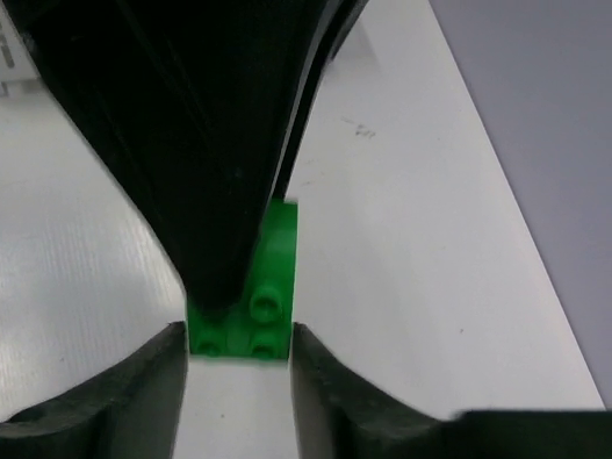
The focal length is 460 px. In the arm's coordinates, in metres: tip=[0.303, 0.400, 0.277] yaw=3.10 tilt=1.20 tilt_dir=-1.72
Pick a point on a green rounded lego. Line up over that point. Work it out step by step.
Green rounded lego: pixel (256, 330)
Where the gripper would land: (236, 332)
Error right in the picture ≈ 0.004 m
Error up in the picture ≈ -0.001 m
Picture right, in the arm's axes = (cos(yaw), sin(yaw)) = (cos(3.10), sin(3.10)) = (-0.999, 0.042)
Picture up, in the arm's axes = (-sin(yaw), cos(yaw)) = (-0.042, -0.999)
Move = error right × picture right + error up × picture up = 0.004 × (-0.999, 0.042) + (-0.001) × (-0.042, -0.999) = (-0.004, 0.001) m
Target = tip + move = (0.303, 0.400) + (-0.004, 0.001) = (0.299, 0.401) m
Length of the move = √((-0.004)² + 0.001²) = 0.004 m
Lined up already (within 0.02 m)? 0.004 < 0.02, so yes
